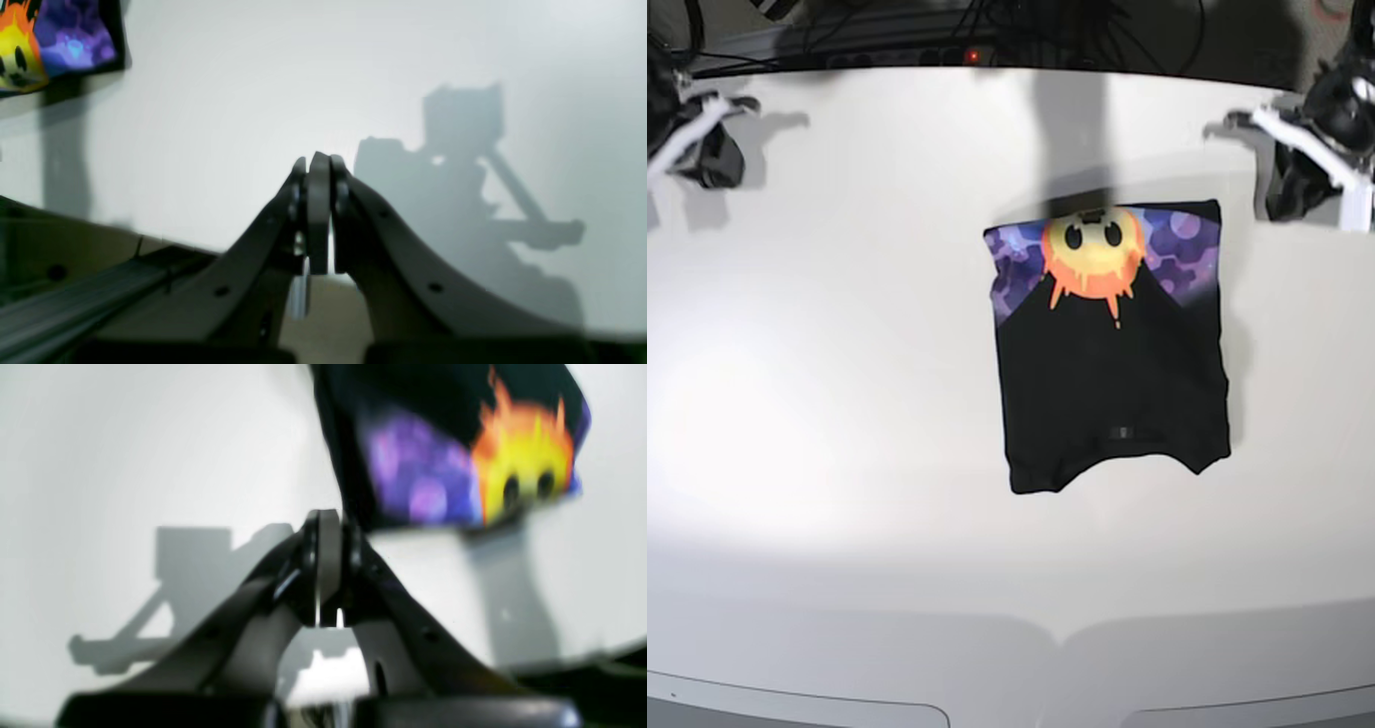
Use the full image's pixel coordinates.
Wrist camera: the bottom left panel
The estimated depth of the surface at <72, 475> from the camera is one hundred ninety-one millimetres.
The estimated depth of the surface at <67, 512> from the camera is one hundred eighty-seven millimetres.
The estimated depth of the surface at <94, 484> from the camera is one hundred ninety-three millimetres.
